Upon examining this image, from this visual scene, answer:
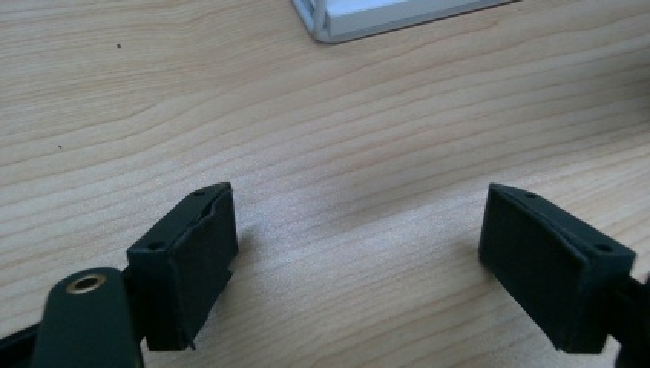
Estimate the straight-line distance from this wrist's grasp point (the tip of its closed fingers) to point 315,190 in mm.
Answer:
14

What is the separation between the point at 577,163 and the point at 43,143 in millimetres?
197

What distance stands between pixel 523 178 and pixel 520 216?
0.049 meters

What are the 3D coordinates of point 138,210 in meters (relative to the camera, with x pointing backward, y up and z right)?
(-0.111, -0.009, -0.062)

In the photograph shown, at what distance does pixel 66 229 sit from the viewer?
0.108 meters

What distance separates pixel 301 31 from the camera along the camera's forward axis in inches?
6.06

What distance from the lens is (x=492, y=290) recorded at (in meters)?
0.098

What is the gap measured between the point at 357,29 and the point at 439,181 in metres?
0.077

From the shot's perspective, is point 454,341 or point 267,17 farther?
point 267,17

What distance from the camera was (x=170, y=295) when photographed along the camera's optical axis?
6.2cm

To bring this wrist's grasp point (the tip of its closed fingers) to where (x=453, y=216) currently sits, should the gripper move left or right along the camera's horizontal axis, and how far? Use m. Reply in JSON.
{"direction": "right", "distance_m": 0.033}

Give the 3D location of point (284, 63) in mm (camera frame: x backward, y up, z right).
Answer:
(-144, 52, -18)

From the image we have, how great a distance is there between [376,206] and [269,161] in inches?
1.62

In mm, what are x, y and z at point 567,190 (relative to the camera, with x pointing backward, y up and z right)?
(-114, -2, 84)

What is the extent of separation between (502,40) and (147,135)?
0.158 meters

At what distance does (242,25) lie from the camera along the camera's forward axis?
0.156 metres

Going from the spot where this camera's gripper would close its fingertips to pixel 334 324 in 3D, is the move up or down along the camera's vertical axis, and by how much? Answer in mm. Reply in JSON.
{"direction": "down", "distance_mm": 32}

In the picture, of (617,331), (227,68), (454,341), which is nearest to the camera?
(617,331)

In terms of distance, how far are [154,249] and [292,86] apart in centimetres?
9.4

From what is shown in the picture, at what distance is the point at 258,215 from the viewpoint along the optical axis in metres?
0.110

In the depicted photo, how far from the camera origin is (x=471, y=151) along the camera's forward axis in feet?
0.401

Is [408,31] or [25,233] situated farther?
[408,31]

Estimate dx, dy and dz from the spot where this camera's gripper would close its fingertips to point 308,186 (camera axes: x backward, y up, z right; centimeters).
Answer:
(-0.2, 0.7, -1.5)

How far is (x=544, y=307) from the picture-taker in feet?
0.229

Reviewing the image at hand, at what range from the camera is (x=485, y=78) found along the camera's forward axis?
14.0 centimetres

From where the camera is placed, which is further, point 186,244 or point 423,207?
point 423,207

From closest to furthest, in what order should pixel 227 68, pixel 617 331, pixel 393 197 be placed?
pixel 617 331 → pixel 393 197 → pixel 227 68
